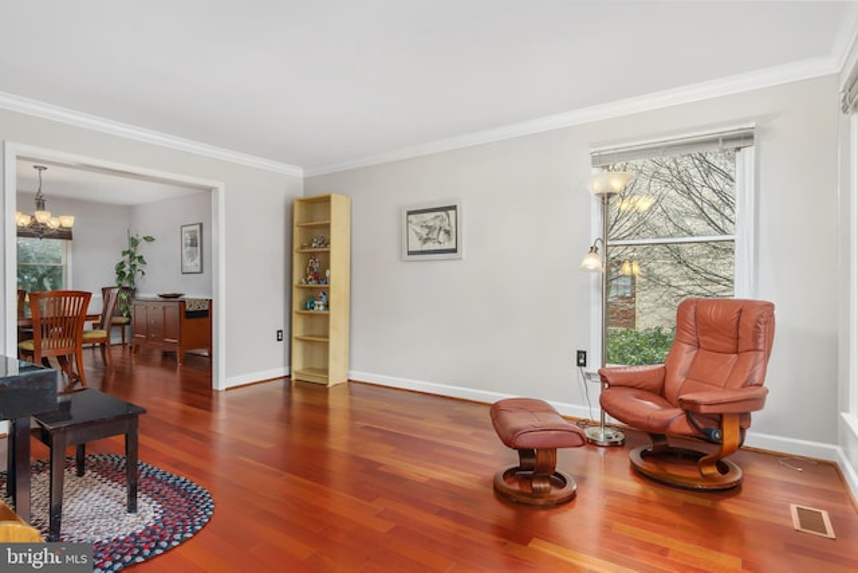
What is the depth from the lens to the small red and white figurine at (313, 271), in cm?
519.5
